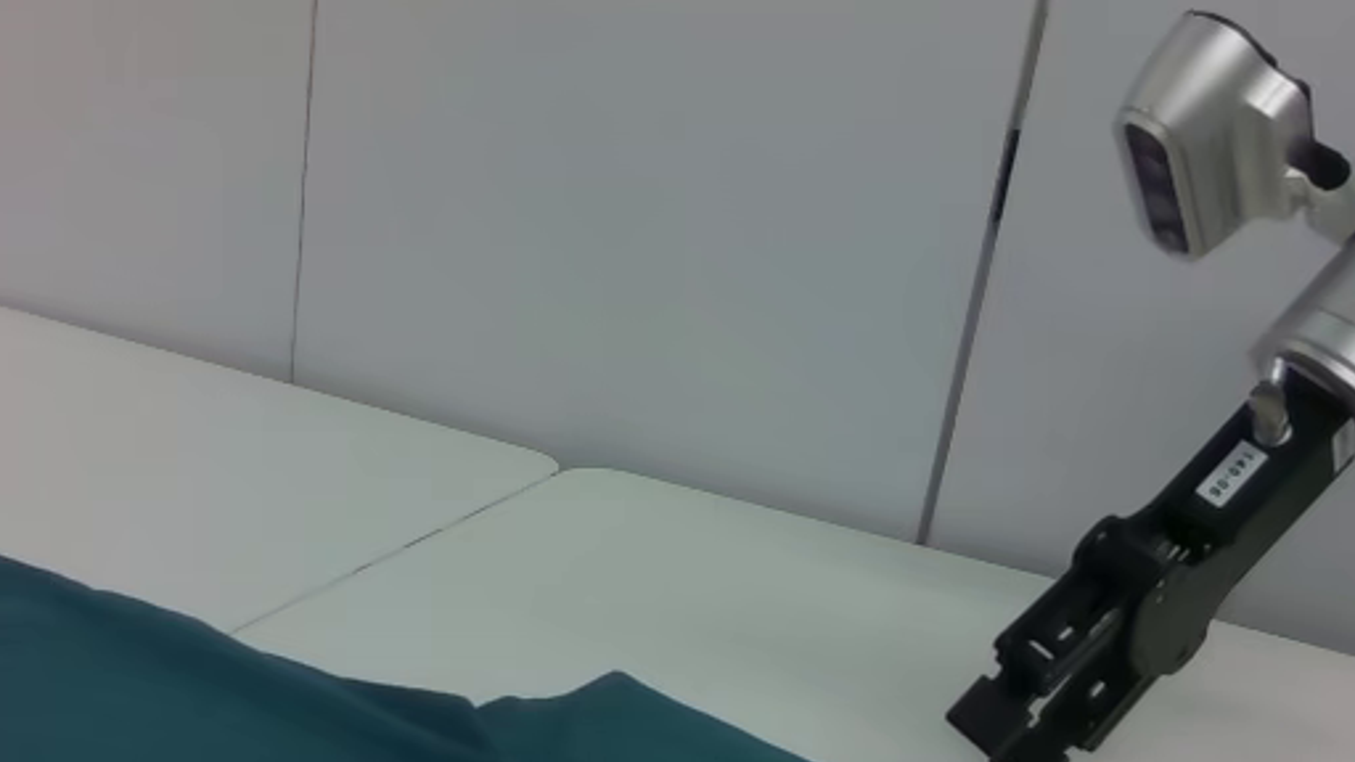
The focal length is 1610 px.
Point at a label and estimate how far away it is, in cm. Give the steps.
Position in the image: (1242, 464)
Endpoints: (1206, 502), (1255, 450)
Size in pixels = sqrt((1255 - 1206)^2 + (502 - 450)^2) = 71 px
Physical size: about 2.3 cm
Distance from the camera = focal length * physical size / size in pixels = 1610 * 2.3 / 71 = 52.2 cm
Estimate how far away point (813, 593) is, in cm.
73.5
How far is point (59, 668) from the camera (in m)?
0.56
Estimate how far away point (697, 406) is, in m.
0.86
